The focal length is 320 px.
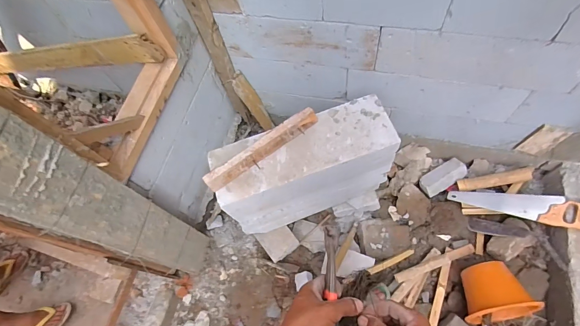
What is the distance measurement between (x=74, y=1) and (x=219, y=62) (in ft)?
1.958

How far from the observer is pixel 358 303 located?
45.8cm

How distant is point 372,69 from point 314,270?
0.827 metres

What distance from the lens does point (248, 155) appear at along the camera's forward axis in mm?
973

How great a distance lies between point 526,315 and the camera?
1.187 m

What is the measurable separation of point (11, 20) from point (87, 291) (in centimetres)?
123.1

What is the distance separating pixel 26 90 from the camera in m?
1.733

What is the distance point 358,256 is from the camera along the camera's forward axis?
128.2 cm

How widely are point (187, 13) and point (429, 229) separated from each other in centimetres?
125.9

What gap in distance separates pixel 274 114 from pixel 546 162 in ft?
3.925

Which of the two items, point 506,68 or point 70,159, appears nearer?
point 70,159

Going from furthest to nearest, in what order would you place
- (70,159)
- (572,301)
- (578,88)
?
(572,301), (578,88), (70,159)

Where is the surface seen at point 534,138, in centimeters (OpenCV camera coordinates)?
(92.7, -9.5, 121.9)

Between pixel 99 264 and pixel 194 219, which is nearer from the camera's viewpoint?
pixel 99 264

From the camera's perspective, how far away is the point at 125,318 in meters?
1.298

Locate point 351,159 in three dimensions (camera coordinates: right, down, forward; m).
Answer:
(0.190, -0.011, 0.986)

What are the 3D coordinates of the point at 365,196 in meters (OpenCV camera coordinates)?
(0.328, 0.144, 1.392)

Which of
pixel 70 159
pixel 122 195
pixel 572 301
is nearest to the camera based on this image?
pixel 70 159

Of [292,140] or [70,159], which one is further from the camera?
[292,140]

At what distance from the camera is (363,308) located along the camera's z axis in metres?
0.464

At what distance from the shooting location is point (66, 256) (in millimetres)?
1082

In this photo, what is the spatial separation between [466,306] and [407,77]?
898 mm

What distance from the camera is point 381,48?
1.037 m
